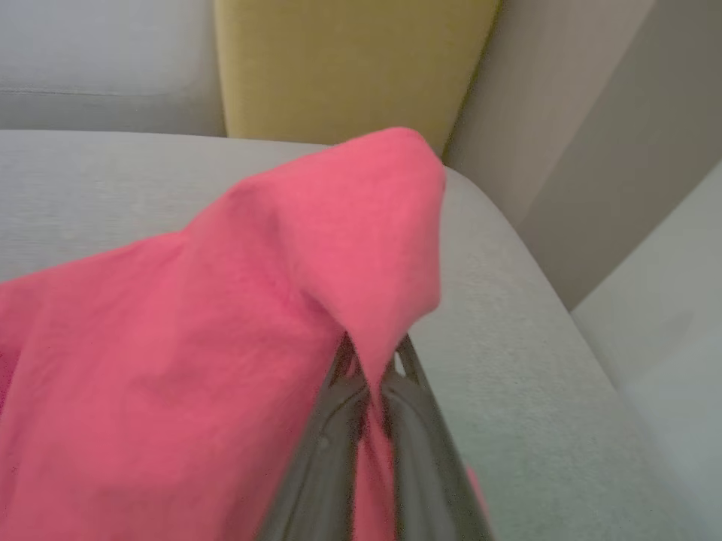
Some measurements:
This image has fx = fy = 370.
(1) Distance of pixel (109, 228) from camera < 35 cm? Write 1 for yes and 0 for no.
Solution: 1
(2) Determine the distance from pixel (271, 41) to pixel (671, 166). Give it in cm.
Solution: 46.4 cm
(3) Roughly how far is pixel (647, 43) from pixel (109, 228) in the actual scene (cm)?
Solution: 44.6 cm
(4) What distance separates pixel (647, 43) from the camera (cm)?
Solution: 30.8 cm
